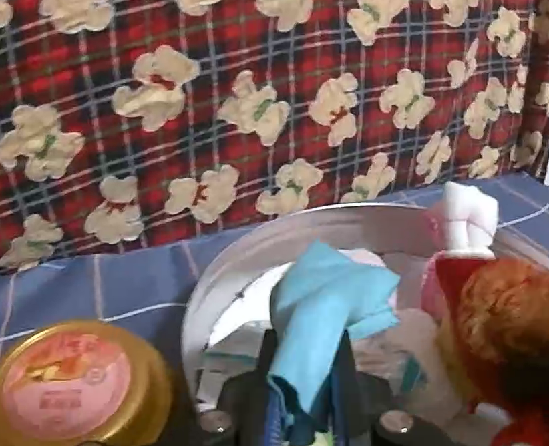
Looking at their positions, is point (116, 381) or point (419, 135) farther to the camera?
point (419, 135)

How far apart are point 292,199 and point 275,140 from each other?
2.97 inches

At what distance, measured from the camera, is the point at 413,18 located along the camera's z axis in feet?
1.304

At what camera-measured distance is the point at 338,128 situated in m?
0.434

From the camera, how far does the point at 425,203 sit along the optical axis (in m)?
0.479

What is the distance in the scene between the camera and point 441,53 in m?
0.428

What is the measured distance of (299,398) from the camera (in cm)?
8.9

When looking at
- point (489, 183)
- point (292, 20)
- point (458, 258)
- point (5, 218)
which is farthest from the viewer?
point (489, 183)

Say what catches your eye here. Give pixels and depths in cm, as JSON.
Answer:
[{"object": "red pouch", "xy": [531, 318], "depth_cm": 13.0}, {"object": "red plaid bear-print fabric", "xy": [184, 5], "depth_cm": 29.8}, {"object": "gold-lidded jar", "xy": [77, 385], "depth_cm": 18.3}, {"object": "crumpled light blue cloth", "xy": [328, 305], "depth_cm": 10.6}, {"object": "round metal basin", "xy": [224, 272], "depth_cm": 26.8}]

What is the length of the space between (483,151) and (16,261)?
60.9 centimetres

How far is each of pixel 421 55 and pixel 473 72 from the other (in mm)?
99

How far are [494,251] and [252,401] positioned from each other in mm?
268

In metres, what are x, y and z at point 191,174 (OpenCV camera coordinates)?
(-0.081, -0.047, 0.388)

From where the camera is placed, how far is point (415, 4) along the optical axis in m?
0.390

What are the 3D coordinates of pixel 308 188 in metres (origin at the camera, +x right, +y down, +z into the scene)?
(0.038, -0.039, 0.458)

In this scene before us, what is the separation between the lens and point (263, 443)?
7.5 cm

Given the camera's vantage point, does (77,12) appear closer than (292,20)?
Yes

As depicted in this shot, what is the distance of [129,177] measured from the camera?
35.7cm
